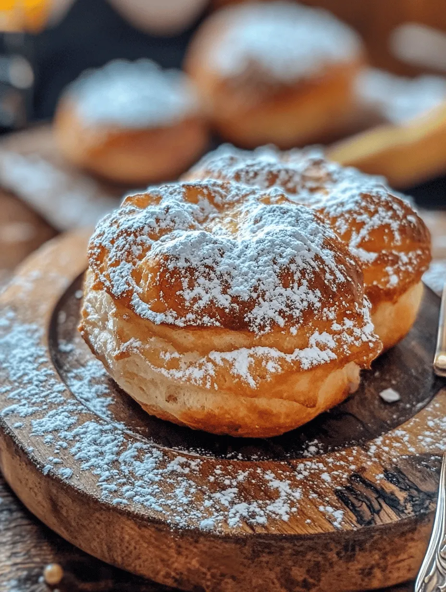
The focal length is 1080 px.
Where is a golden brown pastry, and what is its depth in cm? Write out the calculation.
Position in the image: (226, 308)
Edges: (89, 255), (368, 362)
Span in pixels = sqrt((368 - 89)^2 + (362 - 255)^2) = 299 px
Real span: about 9.0 cm
Depth = focal length * real span / span in pixels = 1080 * 9.0 / 299 = 32.5 cm
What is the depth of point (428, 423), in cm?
33.9
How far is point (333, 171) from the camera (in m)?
0.387
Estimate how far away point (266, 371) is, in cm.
31.6
